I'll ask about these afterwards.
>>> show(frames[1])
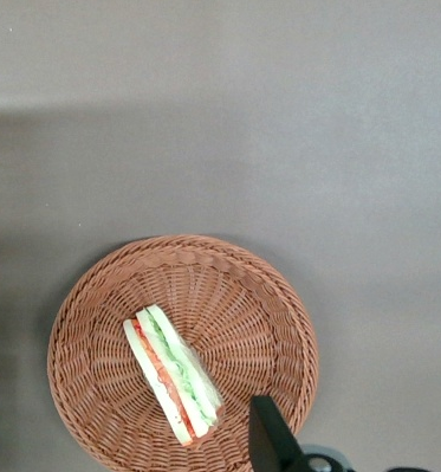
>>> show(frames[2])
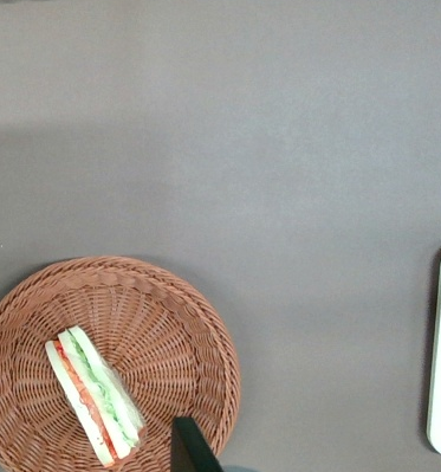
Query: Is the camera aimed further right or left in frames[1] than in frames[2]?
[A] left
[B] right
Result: A
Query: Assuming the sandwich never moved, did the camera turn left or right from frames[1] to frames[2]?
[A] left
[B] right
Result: B
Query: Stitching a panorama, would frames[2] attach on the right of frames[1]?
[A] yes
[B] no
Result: A
